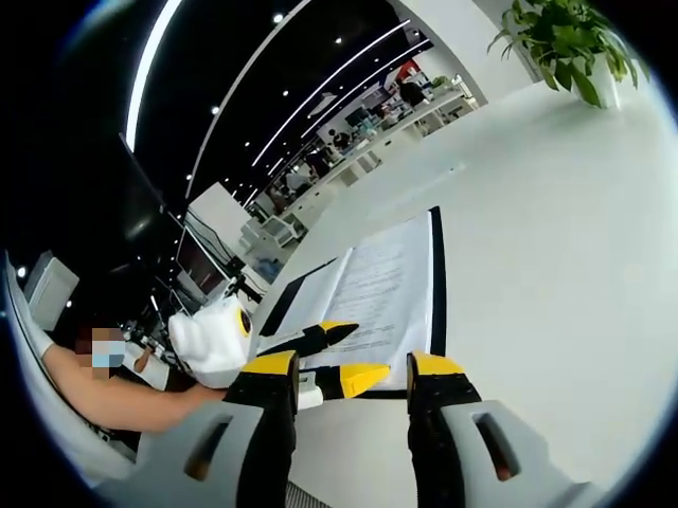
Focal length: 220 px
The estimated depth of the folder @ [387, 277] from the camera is 31.4 centimetres.
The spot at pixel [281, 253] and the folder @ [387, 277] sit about 360.0 centimetres from each other.
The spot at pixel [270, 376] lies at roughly 8.0 centimetres from the camera.
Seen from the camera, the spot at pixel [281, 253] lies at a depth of 370.7 centimetres.
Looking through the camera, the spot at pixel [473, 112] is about 69.0 centimetres away.
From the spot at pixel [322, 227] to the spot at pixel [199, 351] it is 79.4 centimetres.
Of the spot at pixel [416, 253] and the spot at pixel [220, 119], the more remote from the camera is the spot at pixel [220, 119].
